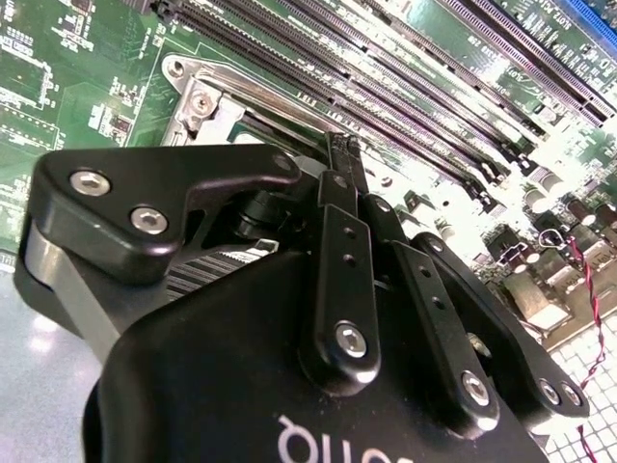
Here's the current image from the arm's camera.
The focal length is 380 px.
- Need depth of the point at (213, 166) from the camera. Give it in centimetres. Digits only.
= 9.9
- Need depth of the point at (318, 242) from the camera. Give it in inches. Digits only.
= 3.6
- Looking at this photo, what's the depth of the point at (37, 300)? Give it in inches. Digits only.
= 3.3
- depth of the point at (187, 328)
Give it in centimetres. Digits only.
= 6.3
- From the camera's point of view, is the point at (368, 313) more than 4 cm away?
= Yes
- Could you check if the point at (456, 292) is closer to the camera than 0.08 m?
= No
